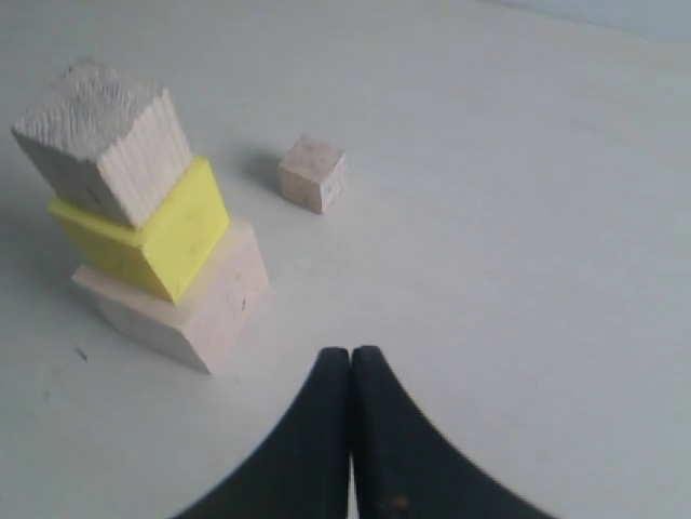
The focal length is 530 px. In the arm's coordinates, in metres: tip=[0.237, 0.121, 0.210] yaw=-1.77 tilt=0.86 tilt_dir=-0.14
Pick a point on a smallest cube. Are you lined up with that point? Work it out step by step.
Smallest cube: pixel (313, 168)
Spot straight below the gripper: (361, 481)
Offset right in the picture ≈ -0.036 m
Offset up in the picture ≈ 0.218 m
Picture right, in the arm's axes = (cos(yaw), sin(yaw)) = (cos(-1.77), sin(-1.77)) = (-0.198, -0.980)
Picture up, in the arm's axes = (-sin(yaw), cos(yaw)) = (0.980, -0.198)
Move = offset right * picture right + offset up * picture up = -0.036 * (-0.198, -0.980) + 0.218 * (0.980, -0.198) = (0.221, -0.008) m
Goal = tip + move = (0.237, 0.121) + (0.221, -0.008) = (0.458, 0.113) m
Distance to move = sqrt(0.221^2 + (-0.008)^2) = 0.221 m
Lined up (within 0.02 m)? 0.221 >= 0.02, so no
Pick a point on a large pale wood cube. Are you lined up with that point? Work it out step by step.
Large pale wood cube: pixel (195, 330)
Spot straight below the gripper: (361, 481)
Offset right in the picture ≈ -0.098 m
Offset up in the picture ≈ 0.076 m
Picture right, in the arm's axes = (cos(yaw), sin(yaw)) = (cos(-1.77), sin(-1.77)) = (-0.198, -0.980)
Picture up, in the arm's axes = (-sin(yaw), cos(yaw)) = (0.980, -0.198)
Move = offset right * picture right + offset up * picture up = -0.098 * (-0.198, -0.980) + 0.076 * (0.980, -0.198) = (0.094, 0.081) m
Goal = tip + move = (0.237, 0.121) + (0.094, 0.081) = (0.331, 0.202) m
Distance to move = sqrt(0.094^2 + 0.081^2) = 0.124 m
Lined up (within 0.02 m)? 0.124 >= 0.02, so no
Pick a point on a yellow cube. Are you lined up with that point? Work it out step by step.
Yellow cube: pixel (157, 258)
Spot straight below the gripper: (361, 481)
Offset right in the picture ≈ -0.104 m
Offset up in the picture ≈ 0.094 m
Picture right, in the arm's axes = (cos(yaw), sin(yaw)) = (cos(-1.77), sin(-1.77)) = (-0.198, -0.980)
Picture up, in the arm's axes = (-sin(yaw), cos(yaw)) = (0.980, -0.198)
Move = offset right * picture right + offset up * picture up = -0.104 * (-0.198, -0.980) + 0.094 * (0.980, -0.198) = (0.113, 0.083) m
Goal = tip + move = (0.237, 0.121) + (0.113, 0.083) = (0.350, 0.204) m
Distance to move = sqrt(0.113^2 + 0.083^2) = 0.140 m
Lined up (within 0.02 m)? 0.140 >= 0.02, so no
